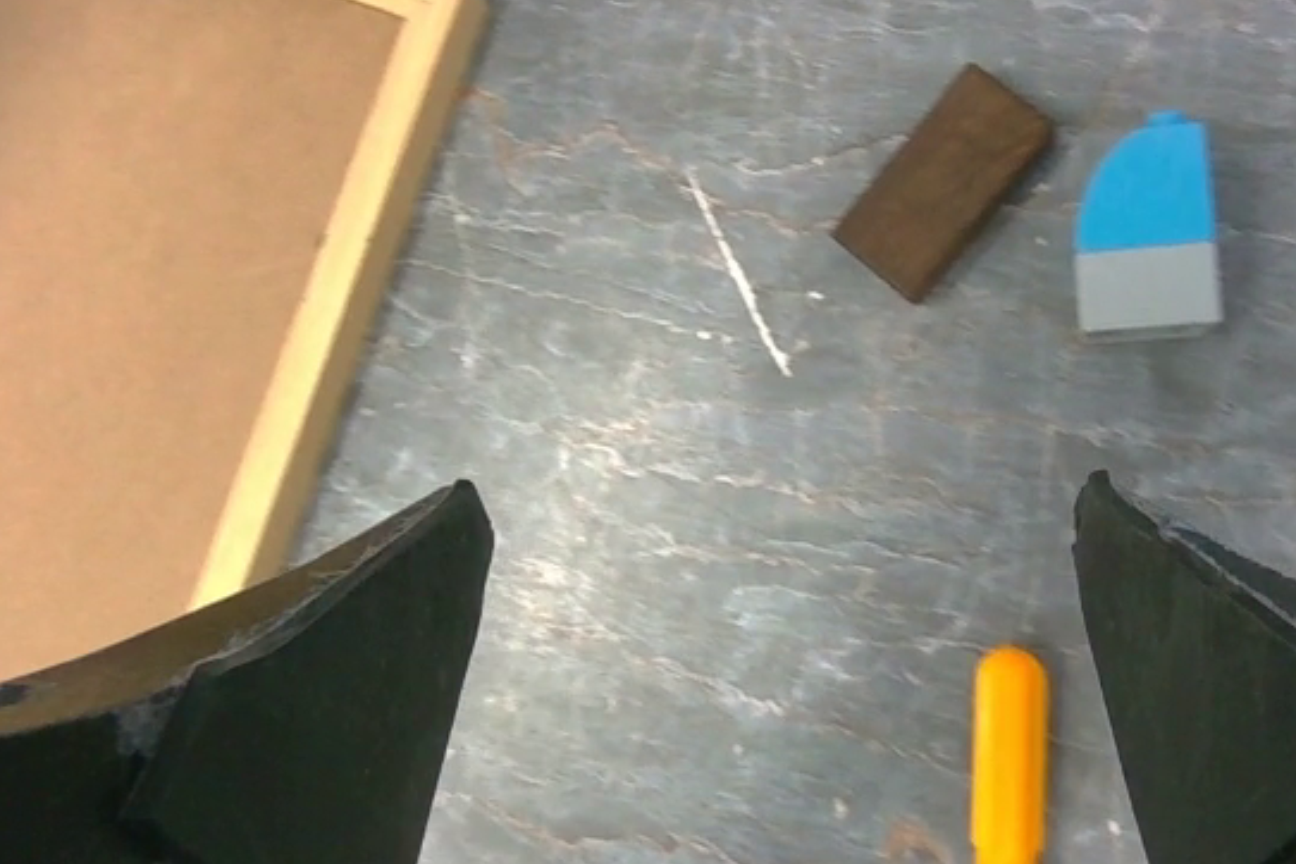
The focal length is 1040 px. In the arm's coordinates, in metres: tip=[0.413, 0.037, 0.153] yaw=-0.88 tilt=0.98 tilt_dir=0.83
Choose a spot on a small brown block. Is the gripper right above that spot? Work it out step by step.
Small brown block: pixel (910, 225)
Where the gripper would land: (890, 489)
Error right in the picture: about 0.008 m
Error up in the picture: about 0.071 m
Picture right, in the arm's axes = (cos(yaw), sin(yaw)) = (cos(-0.88), sin(-0.88)) = (0.637, -0.771)
Picture up, in the arm's axes = (-sin(yaw), cos(yaw)) = (0.771, 0.637)
Move = error right * picture right + error up * picture up = 0.008 * (0.637, -0.771) + 0.071 * (0.771, 0.637) = (0.060, 0.039) m
Goal = tip + move = (0.413, 0.037) + (0.060, 0.039) = (0.473, 0.076) m
Distance to move = sqrt(0.060^2 + 0.039^2) = 0.072 m
Lined up (within 0.02 m)? 0.072 >= 0.02, so no
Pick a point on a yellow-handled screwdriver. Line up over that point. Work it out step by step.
Yellow-handled screwdriver: pixel (1008, 726)
Where the gripper would land: (890, 489)
Error right in the picture: about 0.032 m
Error up in the picture: about -0.060 m
Picture right, in the arm's axes = (cos(yaw), sin(yaw)) = (cos(-0.88), sin(-0.88)) = (0.637, -0.771)
Picture up, in the arm's axes = (-sin(yaw), cos(yaw)) = (0.771, 0.637)
Move = error right * picture right + error up * picture up = 0.032 * (0.637, -0.771) + (-0.060) * (0.771, 0.637) = (-0.026, -0.063) m
Goal = tip + move = (0.413, 0.037) + (-0.026, -0.063) = (0.387, -0.026) m
Distance to move = sqrt((-0.026)^2 + (-0.063)^2) = 0.068 m
Lined up to begin with (within 0.02 m)? 0.068 >= 0.02, so no
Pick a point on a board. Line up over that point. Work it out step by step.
Board: pixel (115, 106)
Where the gripper would land: (890, 489)
Error right in the picture: about -0.262 m
Error up in the picture: about 0.130 m
Picture right, in the arm's axes = (cos(yaw), sin(yaw)) = (cos(-0.88), sin(-0.88)) = (0.637, -0.771)
Picture up, in the arm's axes = (-sin(yaw), cos(yaw)) = (0.771, 0.637)
Move = error right * picture right + error up * picture up = -0.262 * (0.637, -0.771) + 0.130 * (0.771, 0.637) = (-0.067, 0.285) m
Goal = tip + move = (0.413, 0.037) + (-0.067, 0.285) = (0.346, 0.322) m
Distance to move = sqrt((-0.067)^2 + 0.285^2) = 0.293 m
Lined up to begin with (within 0.02 m)? 0.293 >= 0.02, so no
